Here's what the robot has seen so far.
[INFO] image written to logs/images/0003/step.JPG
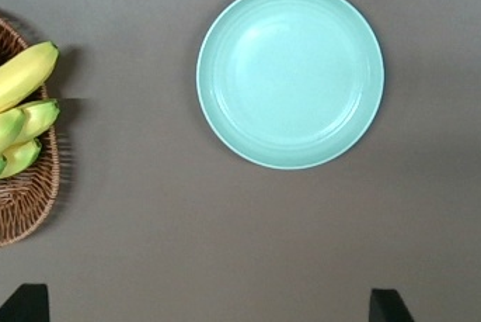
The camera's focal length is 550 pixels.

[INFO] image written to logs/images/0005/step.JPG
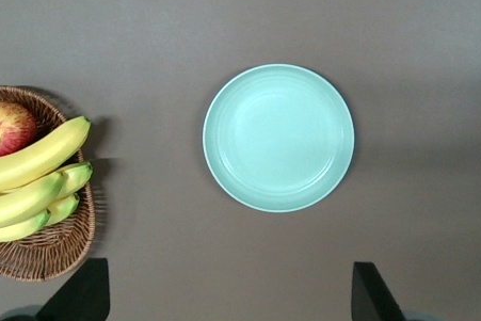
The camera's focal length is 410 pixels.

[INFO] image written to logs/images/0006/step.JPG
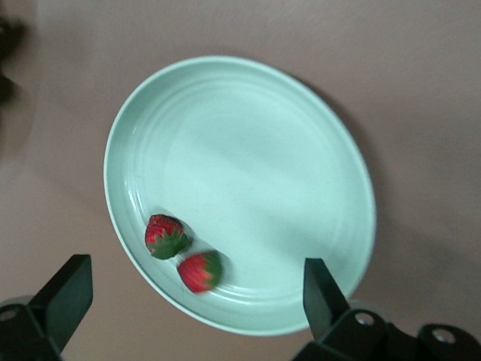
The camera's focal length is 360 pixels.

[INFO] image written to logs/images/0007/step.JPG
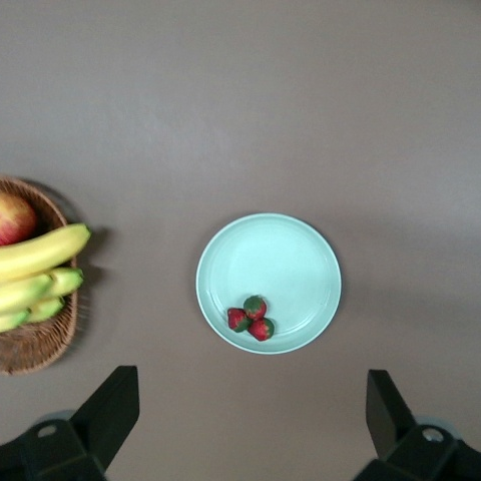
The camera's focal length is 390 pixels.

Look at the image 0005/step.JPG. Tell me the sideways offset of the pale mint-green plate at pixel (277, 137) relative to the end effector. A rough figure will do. Right 0.04m
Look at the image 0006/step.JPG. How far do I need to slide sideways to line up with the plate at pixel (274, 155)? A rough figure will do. Right 0.05m
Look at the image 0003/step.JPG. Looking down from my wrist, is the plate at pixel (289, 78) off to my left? No
